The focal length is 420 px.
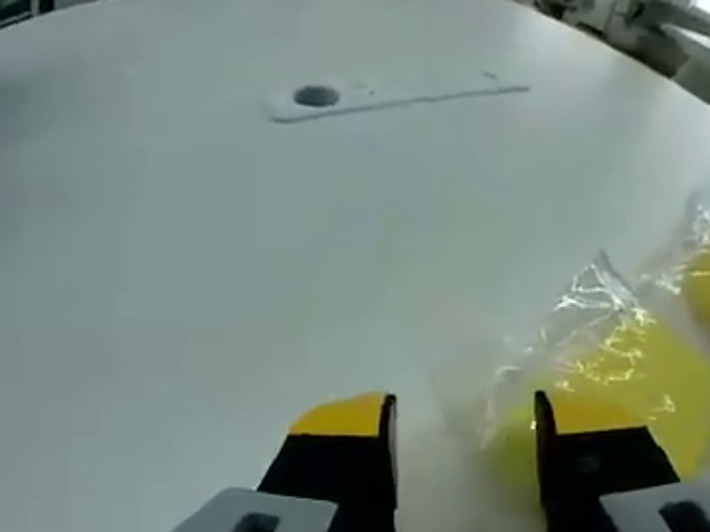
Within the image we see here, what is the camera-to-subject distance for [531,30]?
631 mm

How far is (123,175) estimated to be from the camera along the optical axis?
25.8 cm

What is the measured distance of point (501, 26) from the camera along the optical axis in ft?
2.012

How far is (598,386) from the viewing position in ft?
0.420

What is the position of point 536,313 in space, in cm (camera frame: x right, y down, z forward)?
(9.4, 2.7, 20.5)

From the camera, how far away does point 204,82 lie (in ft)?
1.175

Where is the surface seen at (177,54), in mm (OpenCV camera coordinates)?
(-218, -222, 405)

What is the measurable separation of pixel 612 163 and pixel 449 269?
224 millimetres

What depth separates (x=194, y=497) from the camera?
138 millimetres

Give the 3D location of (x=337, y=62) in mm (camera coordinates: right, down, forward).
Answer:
(-27, -212, 408)

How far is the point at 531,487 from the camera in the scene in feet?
0.474

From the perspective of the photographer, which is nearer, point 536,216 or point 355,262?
point 355,262

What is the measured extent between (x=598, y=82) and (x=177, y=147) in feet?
1.784

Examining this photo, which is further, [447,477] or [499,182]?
[499,182]

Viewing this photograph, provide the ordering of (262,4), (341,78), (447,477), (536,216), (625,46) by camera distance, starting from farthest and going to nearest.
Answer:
(625,46)
(262,4)
(341,78)
(536,216)
(447,477)

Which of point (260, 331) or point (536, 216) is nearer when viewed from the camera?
point (260, 331)

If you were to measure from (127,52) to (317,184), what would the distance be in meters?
0.355

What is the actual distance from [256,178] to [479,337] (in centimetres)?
16.9

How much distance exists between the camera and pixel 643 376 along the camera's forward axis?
0.132 metres

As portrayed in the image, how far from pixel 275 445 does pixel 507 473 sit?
0.093 m

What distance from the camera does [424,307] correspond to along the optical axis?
0.207 meters

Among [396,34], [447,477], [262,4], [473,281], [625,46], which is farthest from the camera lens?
[625,46]

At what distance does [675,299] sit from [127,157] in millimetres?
393
